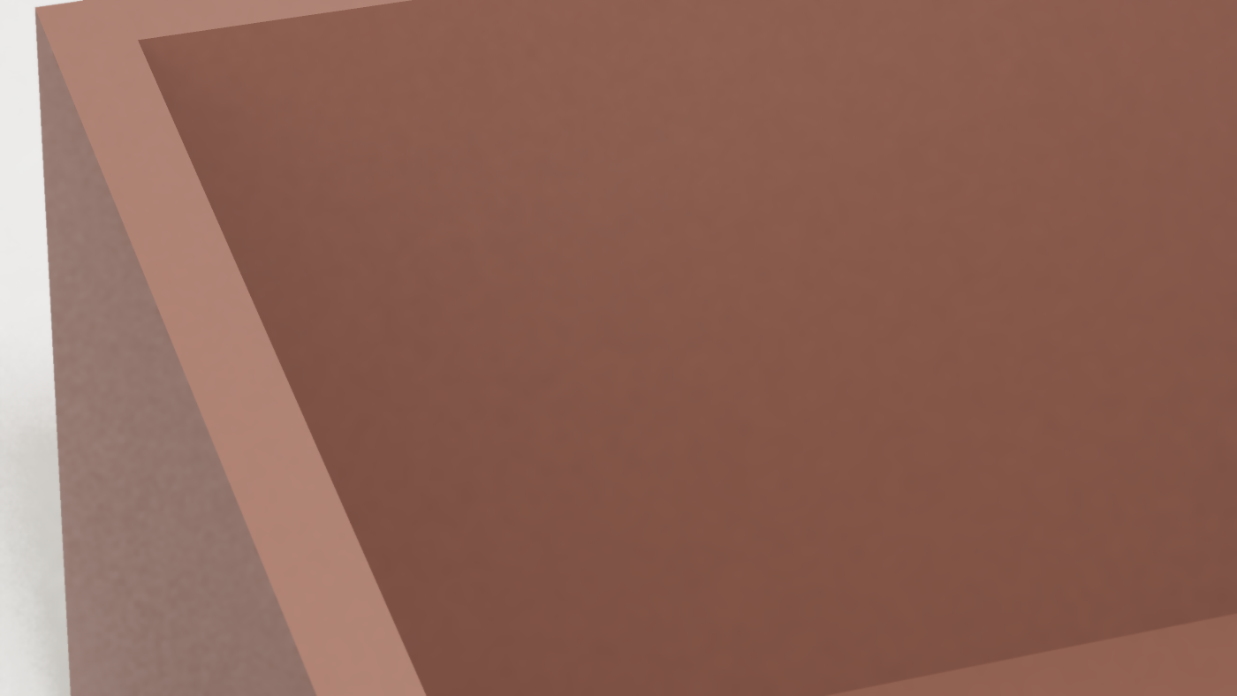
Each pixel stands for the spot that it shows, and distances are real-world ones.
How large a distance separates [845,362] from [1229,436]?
6.0cm

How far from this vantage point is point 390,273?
47.5cm

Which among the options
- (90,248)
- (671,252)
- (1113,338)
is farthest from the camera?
(1113,338)

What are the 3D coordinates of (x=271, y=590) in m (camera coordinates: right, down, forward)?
(-0.031, 0.022, 0.375)

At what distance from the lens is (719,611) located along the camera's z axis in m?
0.525

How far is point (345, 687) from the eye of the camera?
36.4cm

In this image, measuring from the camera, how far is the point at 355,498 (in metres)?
0.494

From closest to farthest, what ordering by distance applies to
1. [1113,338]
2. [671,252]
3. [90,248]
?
[90,248] < [671,252] < [1113,338]

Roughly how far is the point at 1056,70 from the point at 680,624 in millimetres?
88

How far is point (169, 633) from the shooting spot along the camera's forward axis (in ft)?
1.419

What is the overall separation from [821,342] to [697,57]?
48 mm

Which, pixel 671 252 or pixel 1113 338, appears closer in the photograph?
pixel 671 252

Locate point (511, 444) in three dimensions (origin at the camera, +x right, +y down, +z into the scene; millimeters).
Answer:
(-13, 12, 496)

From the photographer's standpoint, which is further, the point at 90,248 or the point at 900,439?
the point at 900,439

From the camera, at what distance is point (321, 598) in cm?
37.4

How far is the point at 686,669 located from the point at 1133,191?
0.084m

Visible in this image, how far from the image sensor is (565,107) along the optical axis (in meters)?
0.469

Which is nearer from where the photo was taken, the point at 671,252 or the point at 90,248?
the point at 90,248

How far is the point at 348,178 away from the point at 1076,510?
120 mm

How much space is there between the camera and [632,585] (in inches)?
20.35

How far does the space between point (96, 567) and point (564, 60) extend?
0.079 meters

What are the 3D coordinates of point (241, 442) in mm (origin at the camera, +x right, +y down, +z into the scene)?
(-36, 9, 391)

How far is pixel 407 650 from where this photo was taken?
0.511 meters
